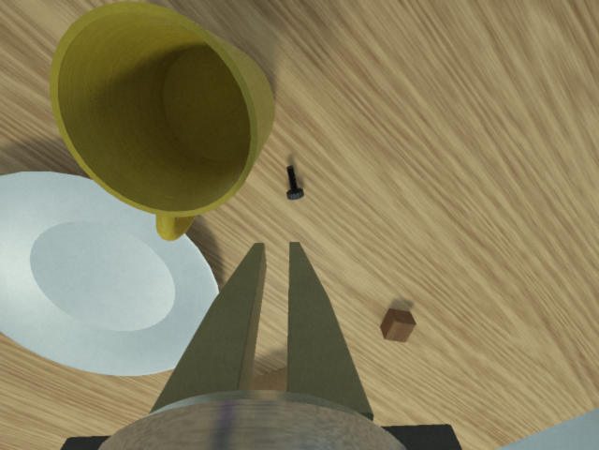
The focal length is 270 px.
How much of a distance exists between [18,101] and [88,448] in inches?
9.97

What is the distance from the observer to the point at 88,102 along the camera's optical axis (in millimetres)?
126

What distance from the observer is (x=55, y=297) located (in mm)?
282

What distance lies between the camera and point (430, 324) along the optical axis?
1.015 ft

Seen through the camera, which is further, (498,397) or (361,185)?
(498,397)

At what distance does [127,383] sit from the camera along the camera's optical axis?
1.161ft

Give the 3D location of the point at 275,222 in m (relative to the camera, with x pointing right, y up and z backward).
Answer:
(-0.022, 0.002, -0.248)

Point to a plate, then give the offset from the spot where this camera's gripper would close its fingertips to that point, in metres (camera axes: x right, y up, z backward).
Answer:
[95, 277], offset (-0.191, -0.037, -0.129)

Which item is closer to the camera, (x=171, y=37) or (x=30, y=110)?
(x=171, y=37)

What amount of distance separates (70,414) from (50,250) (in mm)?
290

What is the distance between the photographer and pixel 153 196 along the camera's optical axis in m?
0.141

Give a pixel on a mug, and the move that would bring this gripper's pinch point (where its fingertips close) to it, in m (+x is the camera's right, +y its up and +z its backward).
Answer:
[159, 110], offset (-0.088, 0.096, -0.051)

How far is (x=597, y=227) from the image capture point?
0.253 meters

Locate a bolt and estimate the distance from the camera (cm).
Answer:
(293,186), 22.2 cm

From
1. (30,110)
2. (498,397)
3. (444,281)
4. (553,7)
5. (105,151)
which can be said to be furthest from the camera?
(498,397)

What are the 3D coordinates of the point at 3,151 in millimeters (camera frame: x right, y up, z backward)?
(-236, 59, -217)

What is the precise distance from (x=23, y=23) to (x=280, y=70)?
0.559 ft

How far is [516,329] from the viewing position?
0.314 m

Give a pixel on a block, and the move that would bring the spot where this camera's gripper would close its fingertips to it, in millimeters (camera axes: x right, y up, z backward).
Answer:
(397, 325), offset (113, -89, -141)

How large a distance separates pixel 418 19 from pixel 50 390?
56.8 centimetres

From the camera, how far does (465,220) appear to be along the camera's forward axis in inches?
9.81
